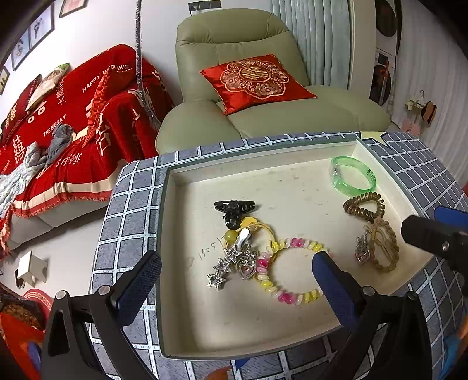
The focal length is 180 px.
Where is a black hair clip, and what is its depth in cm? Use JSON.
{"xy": [233, 209], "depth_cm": 18.2}
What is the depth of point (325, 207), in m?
0.188
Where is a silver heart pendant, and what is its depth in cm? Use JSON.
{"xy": [246, 268], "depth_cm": 15.0}
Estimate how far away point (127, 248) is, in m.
0.178
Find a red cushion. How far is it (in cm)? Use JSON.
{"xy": [244, 83], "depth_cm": 63.5}
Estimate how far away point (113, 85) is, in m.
0.545
